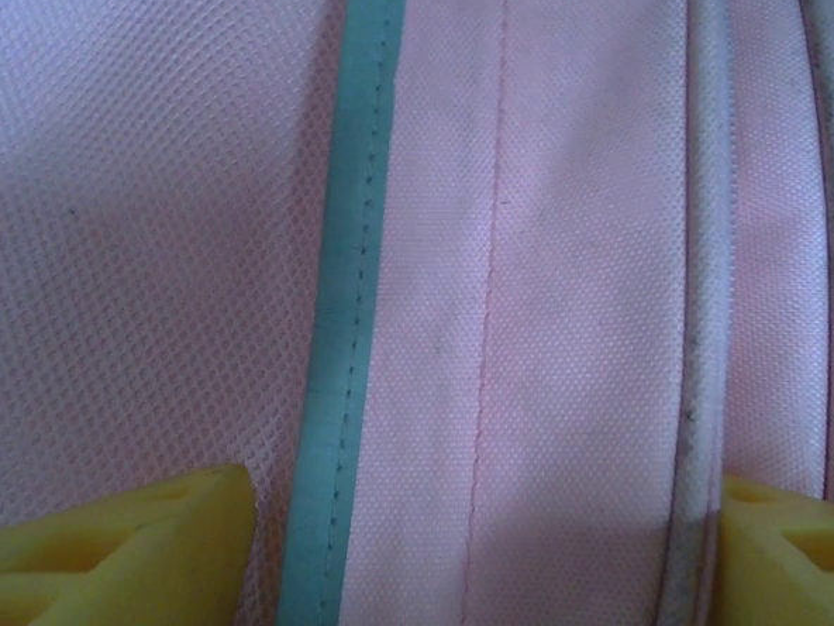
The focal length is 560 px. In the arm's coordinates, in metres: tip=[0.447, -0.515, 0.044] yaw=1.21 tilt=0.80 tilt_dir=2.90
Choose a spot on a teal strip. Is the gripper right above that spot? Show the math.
Teal strip: at (347, 303)
Spot straight below the gripper: (456, 494)
Gap right in the picture ~ -0.015 m
Gap up in the picture ~ 0.029 m
Picture right, in the arm's axes = (cos(yaw), sin(yaw)) = (cos(1.21), sin(1.21)) = (0.353, 0.936)
Picture up, in the arm's axes = (-sin(yaw), cos(yaw)) = (-0.936, 0.353)
Move = gap right * picture right + gap up * picture up = -0.015 * (0.353, 0.936) + 0.029 * (-0.936, 0.353) = (-0.032, -0.004) m
Goal = tip + move = (0.447, -0.515) + (-0.032, -0.004) = (0.415, -0.519) m
Distance to move = sqrt((-0.032)**2 + (-0.004)**2) = 0.032 m
Lined up (within 0.02 m)? 0.032 >= 0.02, so no
